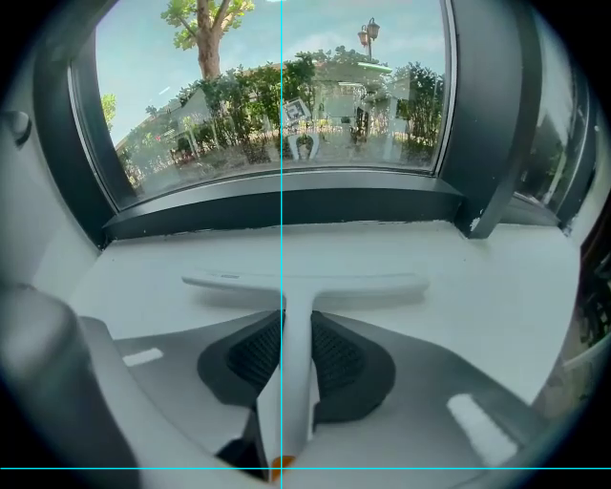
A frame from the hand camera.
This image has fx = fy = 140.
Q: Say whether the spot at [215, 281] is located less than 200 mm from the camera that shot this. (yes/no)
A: yes
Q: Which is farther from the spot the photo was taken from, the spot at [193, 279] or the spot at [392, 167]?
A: spot at [392, 167]
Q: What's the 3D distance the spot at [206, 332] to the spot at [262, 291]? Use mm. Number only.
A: 59
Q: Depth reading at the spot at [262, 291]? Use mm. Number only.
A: 117
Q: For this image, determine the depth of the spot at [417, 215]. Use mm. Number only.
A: 177
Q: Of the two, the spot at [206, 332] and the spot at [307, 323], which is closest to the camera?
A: spot at [206, 332]
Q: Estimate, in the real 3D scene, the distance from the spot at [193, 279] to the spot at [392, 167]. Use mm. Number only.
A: 328
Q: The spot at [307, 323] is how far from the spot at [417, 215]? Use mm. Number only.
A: 209
